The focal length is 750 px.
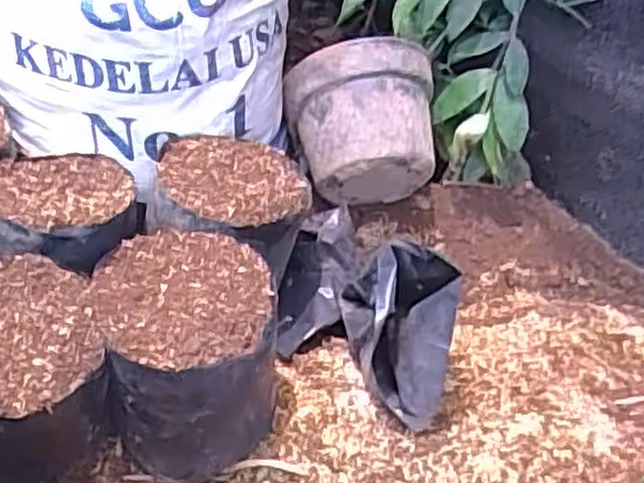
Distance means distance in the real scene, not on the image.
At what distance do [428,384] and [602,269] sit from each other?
1.341 ft

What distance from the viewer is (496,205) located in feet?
3.345

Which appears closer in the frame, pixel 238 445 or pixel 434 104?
pixel 238 445

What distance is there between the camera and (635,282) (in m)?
0.982

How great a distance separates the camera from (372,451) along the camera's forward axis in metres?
0.670

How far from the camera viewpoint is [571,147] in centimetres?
101.6

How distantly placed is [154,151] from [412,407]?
359 millimetres

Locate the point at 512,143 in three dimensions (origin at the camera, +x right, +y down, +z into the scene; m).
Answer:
(0.215, -0.117, 0.935)

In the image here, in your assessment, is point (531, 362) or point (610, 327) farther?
point (610, 327)

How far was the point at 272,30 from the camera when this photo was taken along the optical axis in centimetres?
82.1

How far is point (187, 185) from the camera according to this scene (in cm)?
71.6

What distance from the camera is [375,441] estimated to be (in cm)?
67.2

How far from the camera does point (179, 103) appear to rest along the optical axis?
0.768 metres

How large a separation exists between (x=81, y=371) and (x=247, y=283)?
157mm

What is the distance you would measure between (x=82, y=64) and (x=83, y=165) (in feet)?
0.349

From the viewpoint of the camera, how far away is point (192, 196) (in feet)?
2.324

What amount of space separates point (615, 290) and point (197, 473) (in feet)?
1.885

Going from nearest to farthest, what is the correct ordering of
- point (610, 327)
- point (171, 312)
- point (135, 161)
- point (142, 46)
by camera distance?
1. point (171, 312)
2. point (142, 46)
3. point (135, 161)
4. point (610, 327)

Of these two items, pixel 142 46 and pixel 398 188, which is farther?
pixel 398 188

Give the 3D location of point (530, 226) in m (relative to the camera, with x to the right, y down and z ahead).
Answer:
(0.251, -0.022, 1.010)

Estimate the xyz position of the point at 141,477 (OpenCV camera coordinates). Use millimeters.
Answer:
(-165, 212, 674)

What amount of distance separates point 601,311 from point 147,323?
21.28 inches

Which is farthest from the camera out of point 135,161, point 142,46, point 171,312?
point 135,161
